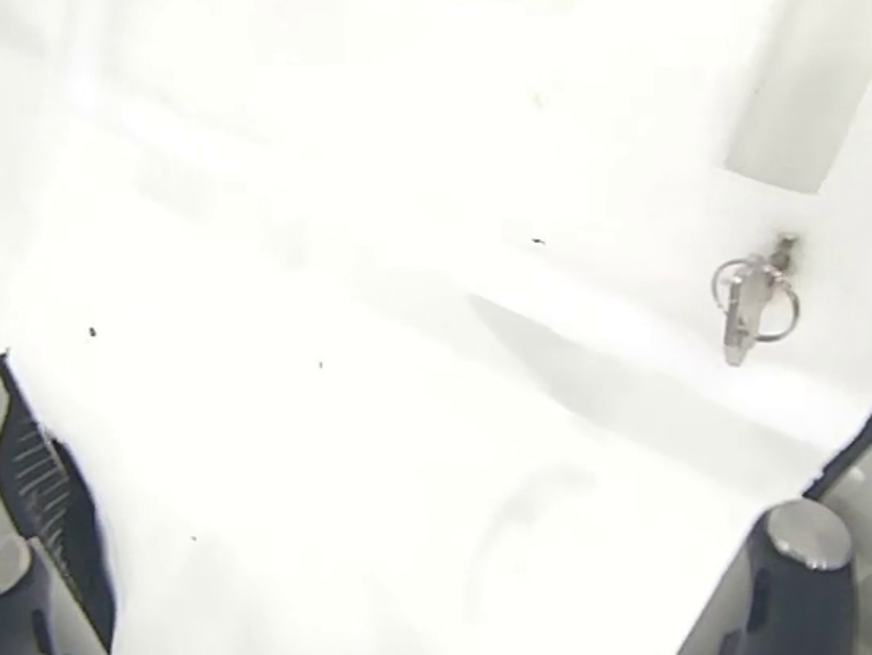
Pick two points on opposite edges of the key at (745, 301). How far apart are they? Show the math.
Actual size ~ 1.8 cm
Opposite edges: (716, 302), (798, 300)
Apparent size = sqrt((798 - 716)**2 + (302 - 300)**2) = 82 px
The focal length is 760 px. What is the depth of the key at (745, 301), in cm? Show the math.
Distance = focal length * actual size / apparent size = 760 * 1.8 / 82 = 16.7 cm
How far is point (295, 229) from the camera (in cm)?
29.0
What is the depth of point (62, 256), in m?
0.36
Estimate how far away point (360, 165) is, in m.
0.22
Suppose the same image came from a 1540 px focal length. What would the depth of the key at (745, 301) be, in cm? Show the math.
Distance = focal length * actual size / apparent size = 1540 * 1.8 / 82 = 33.8 cm
